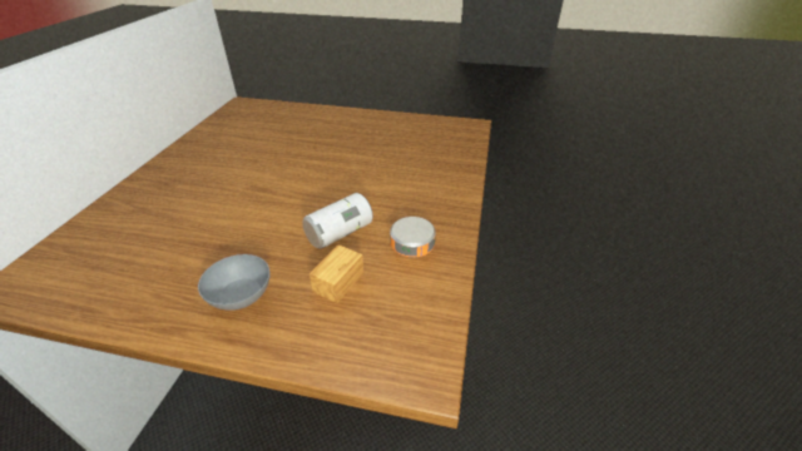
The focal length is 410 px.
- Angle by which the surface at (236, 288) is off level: 1 degree
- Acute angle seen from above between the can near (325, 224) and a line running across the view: 41 degrees
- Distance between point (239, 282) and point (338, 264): 18 cm
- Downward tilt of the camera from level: 39 degrees
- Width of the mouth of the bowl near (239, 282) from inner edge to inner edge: 11 cm
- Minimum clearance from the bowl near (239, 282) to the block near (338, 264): 6 cm
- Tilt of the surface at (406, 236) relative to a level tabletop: 2 degrees
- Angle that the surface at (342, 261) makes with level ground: 1 degree
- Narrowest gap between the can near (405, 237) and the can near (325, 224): 5 cm
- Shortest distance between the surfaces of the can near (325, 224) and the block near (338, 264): 4 cm
